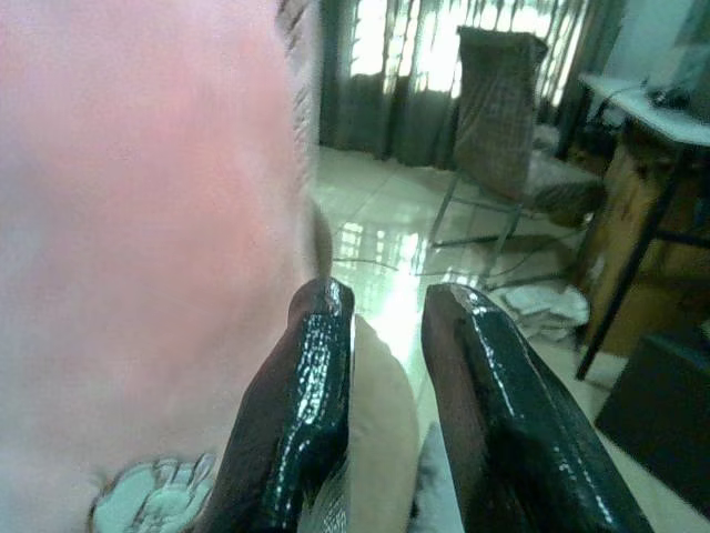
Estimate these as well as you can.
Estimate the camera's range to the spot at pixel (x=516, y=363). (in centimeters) Around 6.4 cm.
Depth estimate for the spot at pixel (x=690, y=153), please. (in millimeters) Somewhere near 884 mm.
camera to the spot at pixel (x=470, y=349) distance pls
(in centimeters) It's about 7.2 cm away.
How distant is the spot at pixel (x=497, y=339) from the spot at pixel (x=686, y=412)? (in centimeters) Looks like 104.7 cm.
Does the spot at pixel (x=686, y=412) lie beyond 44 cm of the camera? yes
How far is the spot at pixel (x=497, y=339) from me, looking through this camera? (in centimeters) It's about 6.9 cm away.
